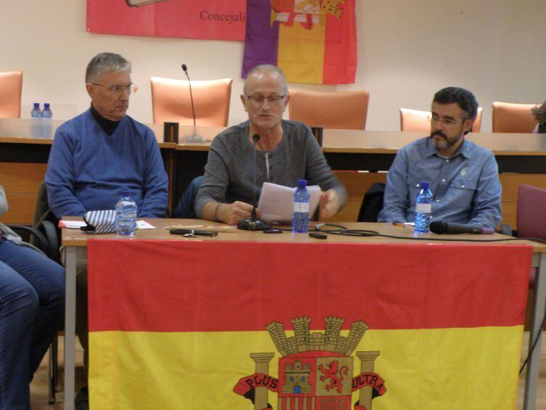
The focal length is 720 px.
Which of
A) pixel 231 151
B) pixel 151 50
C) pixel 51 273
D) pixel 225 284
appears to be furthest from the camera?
pixel 151 50

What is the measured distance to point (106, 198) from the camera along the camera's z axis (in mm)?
2772

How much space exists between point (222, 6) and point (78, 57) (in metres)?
1.28

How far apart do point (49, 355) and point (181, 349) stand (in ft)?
2.73

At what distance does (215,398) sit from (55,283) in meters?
0.71

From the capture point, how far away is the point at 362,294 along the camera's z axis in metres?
2.09

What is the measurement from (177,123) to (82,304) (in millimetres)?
1446

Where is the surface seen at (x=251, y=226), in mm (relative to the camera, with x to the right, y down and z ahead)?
(-67, 67, 2277)

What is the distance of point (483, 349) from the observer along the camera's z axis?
7.23ft

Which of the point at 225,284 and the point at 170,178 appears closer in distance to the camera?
the point at 225,284

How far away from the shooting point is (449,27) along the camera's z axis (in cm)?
671

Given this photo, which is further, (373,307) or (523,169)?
(523,169)

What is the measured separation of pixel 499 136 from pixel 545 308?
6.45ft

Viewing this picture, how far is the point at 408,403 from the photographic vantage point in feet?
7.07

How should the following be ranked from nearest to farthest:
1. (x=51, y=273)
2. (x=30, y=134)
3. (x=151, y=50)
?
(x=51, y=273) < (x=30, y=134) < (x=151, y=50)

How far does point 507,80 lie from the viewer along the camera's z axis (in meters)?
6.89

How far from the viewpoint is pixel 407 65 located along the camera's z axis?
6673mm

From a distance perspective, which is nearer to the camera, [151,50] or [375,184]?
[375,184]

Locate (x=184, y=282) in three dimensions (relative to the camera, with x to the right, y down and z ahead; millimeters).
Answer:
(-246, 216, 1989)

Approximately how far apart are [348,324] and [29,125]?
7.15 ft

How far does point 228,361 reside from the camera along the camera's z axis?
203cm

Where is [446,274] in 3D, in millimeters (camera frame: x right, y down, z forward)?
(509, 206, 2153)

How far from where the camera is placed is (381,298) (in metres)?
2.11
